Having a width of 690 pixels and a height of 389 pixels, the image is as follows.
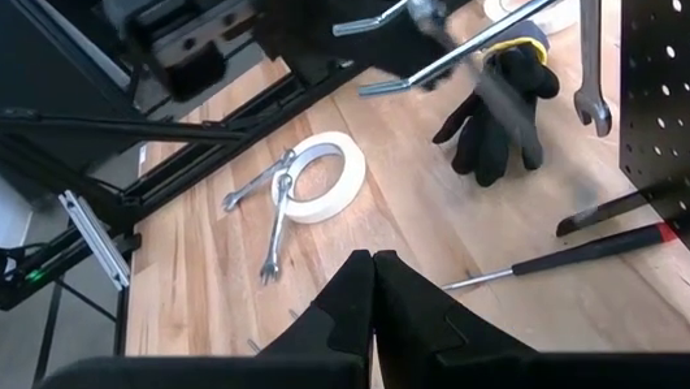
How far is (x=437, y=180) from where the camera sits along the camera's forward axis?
1.373 ft

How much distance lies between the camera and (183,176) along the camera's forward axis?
61.4cm

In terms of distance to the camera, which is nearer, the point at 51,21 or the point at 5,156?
the point at 5,156

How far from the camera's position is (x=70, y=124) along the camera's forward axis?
1.649 feet

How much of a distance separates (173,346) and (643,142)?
1.566 feet

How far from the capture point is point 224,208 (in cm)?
55.4

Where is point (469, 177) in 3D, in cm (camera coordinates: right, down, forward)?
(11.8, -1.6, 40.1)

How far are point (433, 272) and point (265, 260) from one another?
189 mm

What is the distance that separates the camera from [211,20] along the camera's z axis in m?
0.169

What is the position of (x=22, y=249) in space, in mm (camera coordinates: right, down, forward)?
(-548, 93, 696)

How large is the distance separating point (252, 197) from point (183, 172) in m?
0.151

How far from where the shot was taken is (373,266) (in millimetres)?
93

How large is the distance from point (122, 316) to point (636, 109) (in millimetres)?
580

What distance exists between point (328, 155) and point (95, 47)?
2823 millimetres

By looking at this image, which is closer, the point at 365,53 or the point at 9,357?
the point at 365,53

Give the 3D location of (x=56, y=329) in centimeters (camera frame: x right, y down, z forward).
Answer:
(-137.2, 64.2, 195.1)

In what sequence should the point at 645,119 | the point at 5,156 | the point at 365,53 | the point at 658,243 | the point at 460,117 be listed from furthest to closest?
1. the point at 5,156
2. the point at 460,117
3. the point at 658,243
4. the point at 645,119
5. the point at 365,53

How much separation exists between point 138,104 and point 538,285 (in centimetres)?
301.4

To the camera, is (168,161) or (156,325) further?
(168,161)

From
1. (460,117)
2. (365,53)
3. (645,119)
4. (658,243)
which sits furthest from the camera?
(460,117)

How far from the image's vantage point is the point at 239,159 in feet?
1.962

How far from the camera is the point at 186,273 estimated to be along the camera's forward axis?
52.0 centimetres

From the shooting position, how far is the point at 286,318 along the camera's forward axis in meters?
0.415
